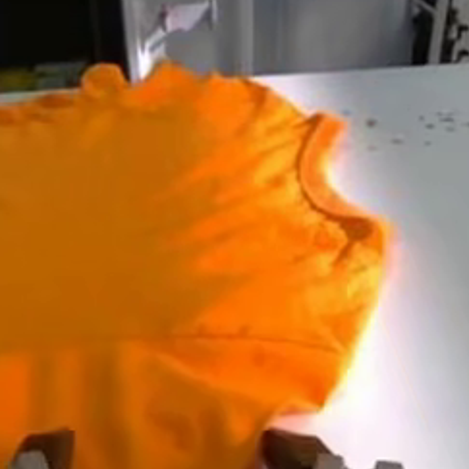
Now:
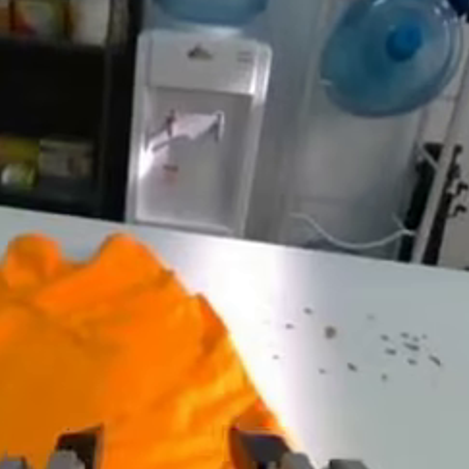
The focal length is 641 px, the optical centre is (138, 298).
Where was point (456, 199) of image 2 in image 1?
[458, 44]
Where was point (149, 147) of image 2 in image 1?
[146, 48]
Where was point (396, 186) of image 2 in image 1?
[395, 43]
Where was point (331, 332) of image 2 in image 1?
[371, 123]
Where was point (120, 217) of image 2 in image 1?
hidden
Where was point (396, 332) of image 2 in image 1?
[431, 113]
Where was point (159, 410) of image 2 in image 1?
[239, 193]
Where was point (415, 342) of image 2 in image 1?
[449, 116]
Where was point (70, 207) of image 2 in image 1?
hidden
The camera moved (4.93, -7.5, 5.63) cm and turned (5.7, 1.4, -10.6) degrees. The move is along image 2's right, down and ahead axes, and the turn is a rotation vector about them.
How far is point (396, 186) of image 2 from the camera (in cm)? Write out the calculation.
In image 1: (395, 43)
Lens distortion: small
With the camera's turn undone = (395, 43) rotated by (-5.7, -1.4, 10.6) degrees = (405, 163)
Disparity in y = 163 - 186 = -23 px
Pixels from centre = 163 - 298 = -135 px
Depth = (focal length * move down - pixels from centre * move ahead) / disparity = (641 * (-7.5) - (-135) * 5.63) / (-23) = (-4807.5 - (-760.05)) / (-23) = -4047.45 / (-23) = 176.0 cm
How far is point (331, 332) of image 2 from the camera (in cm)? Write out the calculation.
In image 1: (371, 123)
Lens distortion: small
With the camera's turn undone = (371, 123) rotated by (-5.7, -1.4, 10.6) degrees = (371, 234)
Disparity in y = 234 - 332 = -98 px
Pixels from centre = 234 - 298 = -64 px
Depth = (focal length * move down - pixels from centre * move ahead) / disparity = (641 * (-7.5) - (-64) * 5.63) / (-98) = (-4807.5 - (-360.32)) / (-98) = -4447.18 / (-98) = 45.4 cm
